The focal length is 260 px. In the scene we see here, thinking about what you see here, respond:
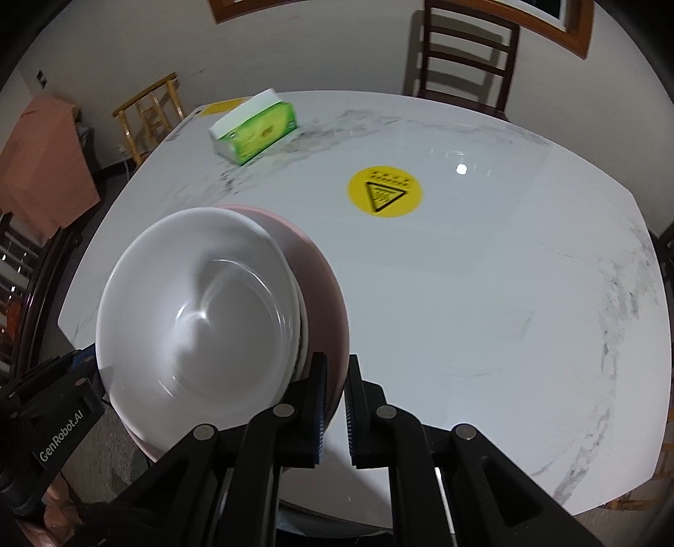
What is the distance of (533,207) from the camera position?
11.29 inches

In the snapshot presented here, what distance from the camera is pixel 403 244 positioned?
0.927 feet

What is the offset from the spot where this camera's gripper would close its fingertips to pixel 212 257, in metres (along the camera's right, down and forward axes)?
(-0.070, -0.056, 0.006)

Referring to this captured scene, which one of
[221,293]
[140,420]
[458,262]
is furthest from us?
[458,262]

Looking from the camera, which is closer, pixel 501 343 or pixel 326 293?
pixel 326 293

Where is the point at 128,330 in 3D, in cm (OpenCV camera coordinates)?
(-11.9, 2.3, 11.5)

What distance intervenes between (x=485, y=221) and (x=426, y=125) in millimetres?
235

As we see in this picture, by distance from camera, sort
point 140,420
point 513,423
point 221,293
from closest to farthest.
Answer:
1. point 140,420
2. point 221,293
3. point 513,423

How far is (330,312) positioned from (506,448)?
0.24 m

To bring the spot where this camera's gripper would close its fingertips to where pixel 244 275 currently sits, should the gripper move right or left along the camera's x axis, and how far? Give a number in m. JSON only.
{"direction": "left", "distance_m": 0.051}

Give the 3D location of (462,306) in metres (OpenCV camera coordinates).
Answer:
(0.136, 0.016, 0.247)

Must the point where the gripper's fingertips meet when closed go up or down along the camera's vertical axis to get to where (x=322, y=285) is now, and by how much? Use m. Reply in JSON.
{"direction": "up", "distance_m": 0.039}

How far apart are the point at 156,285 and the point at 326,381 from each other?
11.2 centimetres

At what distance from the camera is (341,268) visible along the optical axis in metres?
0.28

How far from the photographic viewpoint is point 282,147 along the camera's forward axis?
15.18 inches

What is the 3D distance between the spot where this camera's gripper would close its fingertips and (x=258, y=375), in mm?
52

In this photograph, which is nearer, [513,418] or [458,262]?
[513,418]

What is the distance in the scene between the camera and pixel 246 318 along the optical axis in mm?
150

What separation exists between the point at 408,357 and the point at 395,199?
19.6cm

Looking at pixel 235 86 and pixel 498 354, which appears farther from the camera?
pixel 235 86

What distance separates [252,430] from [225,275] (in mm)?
100

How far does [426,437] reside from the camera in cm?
6.3

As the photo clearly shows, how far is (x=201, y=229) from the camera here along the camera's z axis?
0.12 m

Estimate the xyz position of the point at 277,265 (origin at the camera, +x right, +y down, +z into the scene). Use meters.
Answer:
(-0.025, -0.012, 0.116)

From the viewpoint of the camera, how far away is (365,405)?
0.273ft

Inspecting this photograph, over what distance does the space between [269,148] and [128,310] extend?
375mm

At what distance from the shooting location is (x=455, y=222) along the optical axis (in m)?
0.29
